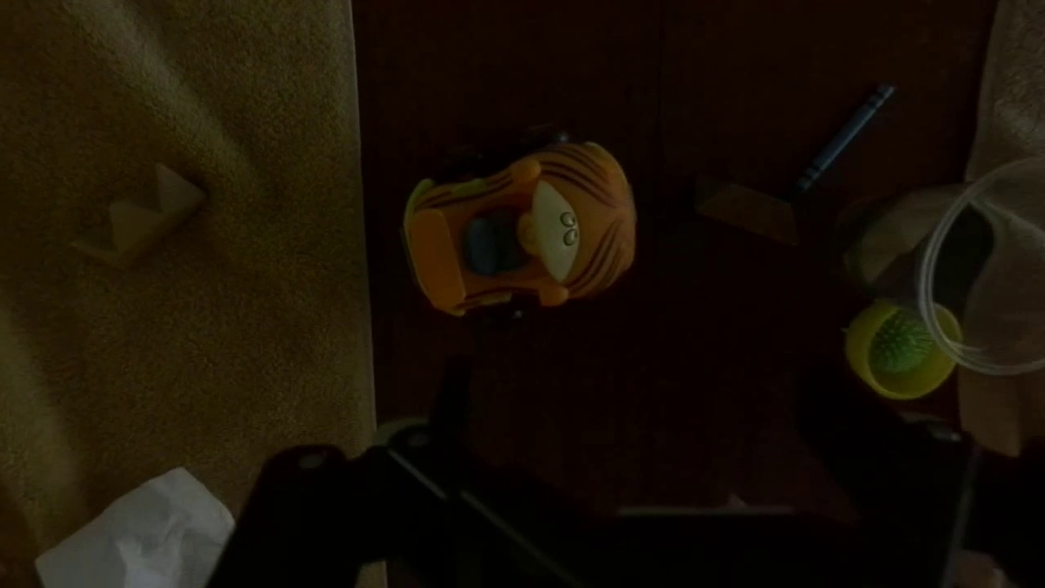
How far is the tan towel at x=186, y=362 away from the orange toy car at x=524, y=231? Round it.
21 centimeters.
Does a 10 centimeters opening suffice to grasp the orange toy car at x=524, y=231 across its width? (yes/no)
Yes.
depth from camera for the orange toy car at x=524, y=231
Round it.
29 centimeters.
